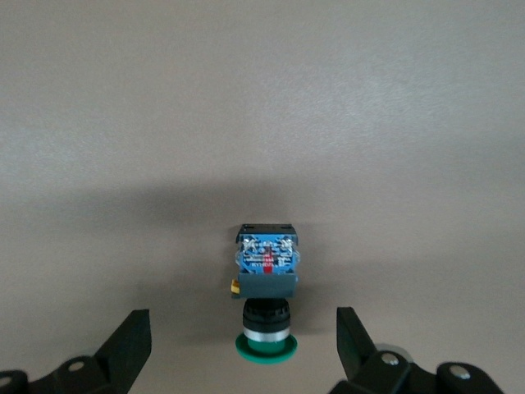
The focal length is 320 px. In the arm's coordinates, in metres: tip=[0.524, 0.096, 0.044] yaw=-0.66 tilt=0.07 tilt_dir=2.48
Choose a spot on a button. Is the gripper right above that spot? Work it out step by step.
Button: at (264, 272)
Where the gripper would land: (247, 299)
Gap right in the picture ~ 0.010 m
Gap up in the picture ~ 0.017 m
Picture right, in the arm's axes = (cos(yaw), sin(yaw)) = (cos(-0.66), sin(-0.66)) = (0.790, -0.613)
Picture up, in the arm's axes = (-sin(yaw), cos(yaw)) = (0.613, 0.790)
Move = gap right * picture right + gap up * picture up = 0.010 * (0.790, -0.613) + 0.017 * (0.613, 0.790) = (0.018, 0.007) m
New position = tip + move = (0.524, 0.096) + (0.018, 0.007) = (0.542, 0.103) m
Distance to move = sqrt(0.018**2 + 0.007**2) = 0.019 m
Lined up (within 0.02 m)? 0.019 < 0.02, so yes
